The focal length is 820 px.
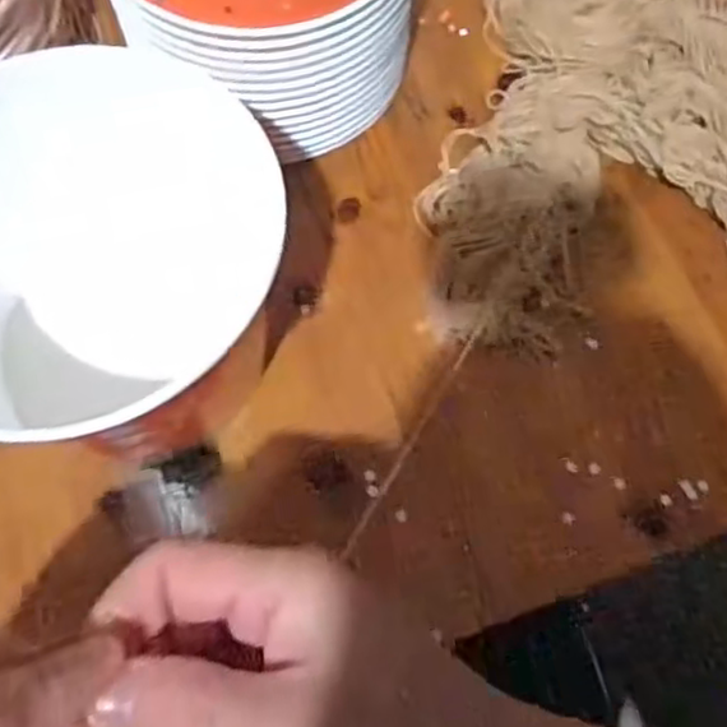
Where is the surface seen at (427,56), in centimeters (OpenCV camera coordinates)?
(4.2, -19.7, 49.5)

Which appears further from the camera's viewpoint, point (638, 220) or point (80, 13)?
point (80, 13)

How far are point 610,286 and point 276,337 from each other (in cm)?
18.2

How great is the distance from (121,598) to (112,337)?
20.9 centimetres

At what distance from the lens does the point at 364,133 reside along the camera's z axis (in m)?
0.476

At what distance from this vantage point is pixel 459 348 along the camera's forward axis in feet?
1.422

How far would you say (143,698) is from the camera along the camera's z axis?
22.9cm

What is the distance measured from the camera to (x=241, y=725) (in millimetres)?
229

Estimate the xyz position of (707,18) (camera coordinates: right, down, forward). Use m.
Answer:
(0.215, -0.215, 0.473)

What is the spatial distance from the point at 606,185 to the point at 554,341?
0.336ft

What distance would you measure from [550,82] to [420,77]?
0.081 m

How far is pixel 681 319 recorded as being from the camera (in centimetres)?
44.3

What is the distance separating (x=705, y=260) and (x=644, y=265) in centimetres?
3.5

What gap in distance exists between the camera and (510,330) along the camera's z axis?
0.432 m

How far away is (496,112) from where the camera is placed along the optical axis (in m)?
0.476

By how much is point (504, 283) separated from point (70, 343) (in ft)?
0.726

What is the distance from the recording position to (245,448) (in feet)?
1.378

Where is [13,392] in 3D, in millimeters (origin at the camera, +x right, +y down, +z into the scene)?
(-169, 9, 416)

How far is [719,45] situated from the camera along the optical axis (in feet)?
1.547
